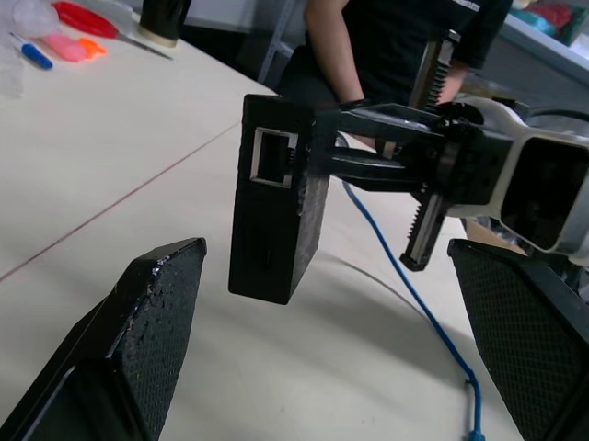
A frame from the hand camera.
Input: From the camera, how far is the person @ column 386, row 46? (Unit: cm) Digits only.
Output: 89.0
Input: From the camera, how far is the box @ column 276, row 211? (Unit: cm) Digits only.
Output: 10.7
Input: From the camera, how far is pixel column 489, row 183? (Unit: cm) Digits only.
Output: 15.5
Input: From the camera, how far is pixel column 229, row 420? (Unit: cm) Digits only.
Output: 17.5
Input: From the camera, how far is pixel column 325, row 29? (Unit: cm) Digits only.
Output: 83.4
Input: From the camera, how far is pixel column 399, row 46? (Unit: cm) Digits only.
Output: 89.2
